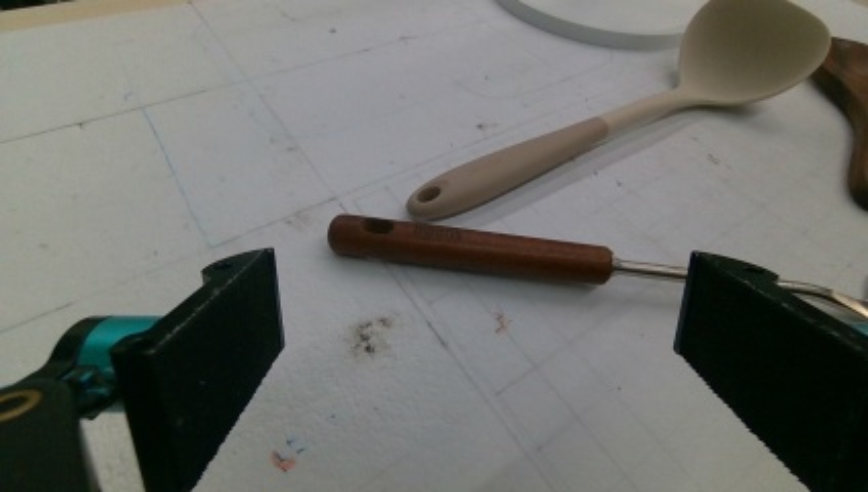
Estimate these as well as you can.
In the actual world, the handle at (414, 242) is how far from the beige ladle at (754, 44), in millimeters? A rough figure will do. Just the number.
286

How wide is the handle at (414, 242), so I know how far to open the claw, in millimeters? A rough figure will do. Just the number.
17

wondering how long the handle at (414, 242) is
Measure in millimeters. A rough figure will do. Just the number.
126

